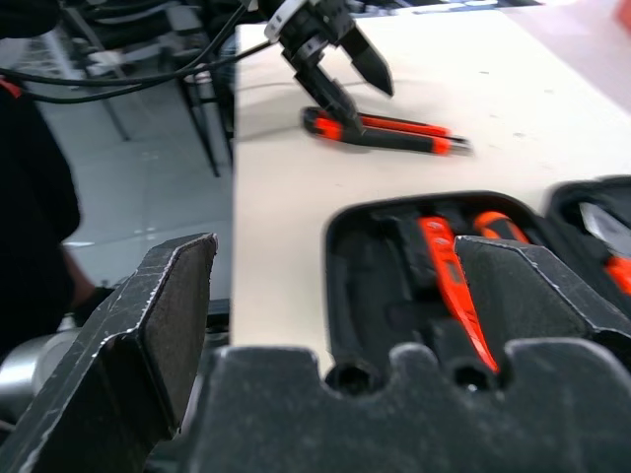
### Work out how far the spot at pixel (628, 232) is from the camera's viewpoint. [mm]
That's 246 millimeters.

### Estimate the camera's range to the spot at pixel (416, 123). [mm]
Depth: 356 millimeters.

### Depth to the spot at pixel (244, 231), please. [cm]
Looks like 30.2 centimeters.

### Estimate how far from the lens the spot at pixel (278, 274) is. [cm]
About 27.0 centimeters.

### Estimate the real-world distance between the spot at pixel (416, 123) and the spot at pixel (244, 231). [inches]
About 7.4 inches.

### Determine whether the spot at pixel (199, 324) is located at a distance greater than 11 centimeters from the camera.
no

